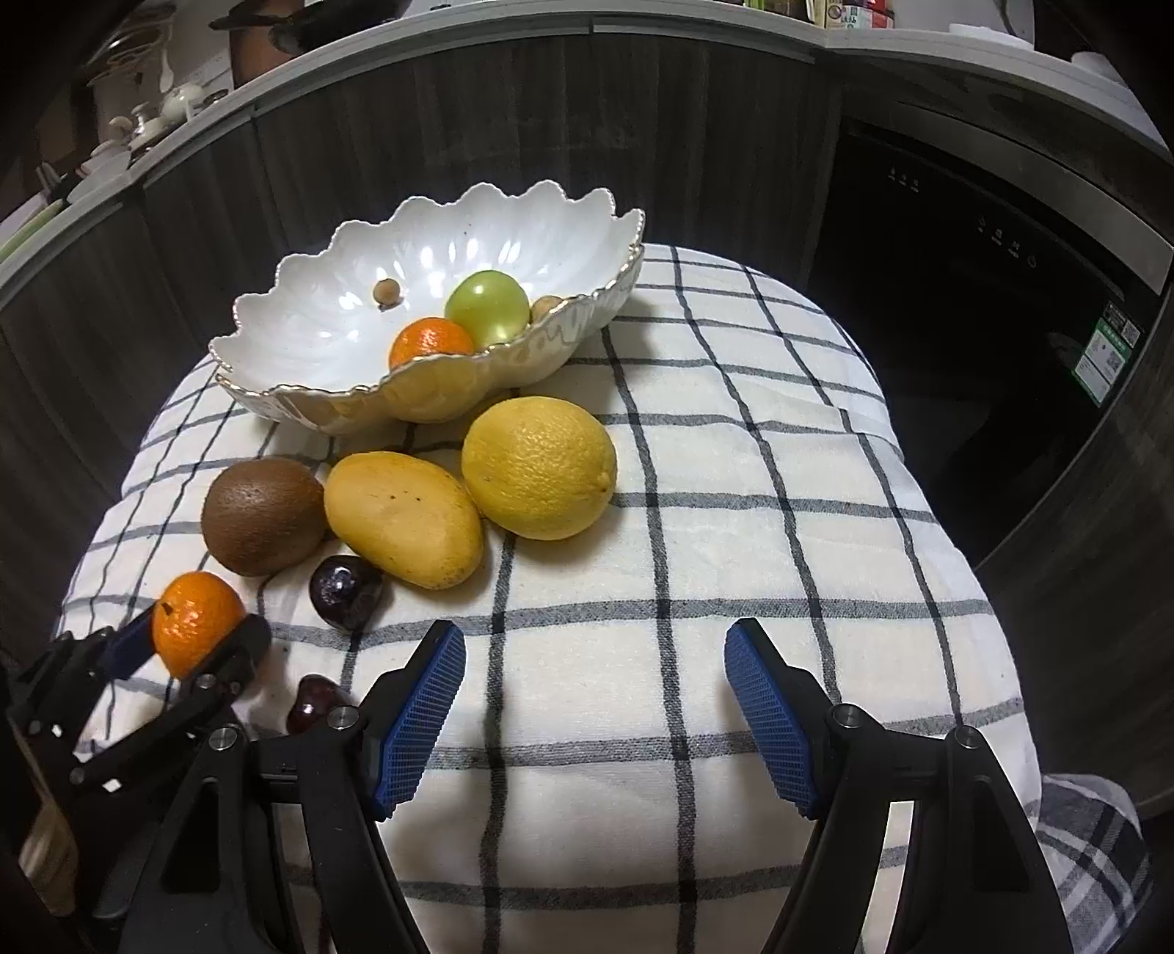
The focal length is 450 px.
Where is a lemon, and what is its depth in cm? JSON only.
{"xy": [536, 459], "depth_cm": 15.1}
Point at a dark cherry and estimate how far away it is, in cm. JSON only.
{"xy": [344, 584], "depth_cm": 14.9}
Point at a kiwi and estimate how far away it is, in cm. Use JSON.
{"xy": [263, 518], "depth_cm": 14.9}
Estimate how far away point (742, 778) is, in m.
0.124
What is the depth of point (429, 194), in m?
0.602
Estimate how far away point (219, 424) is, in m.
0.246
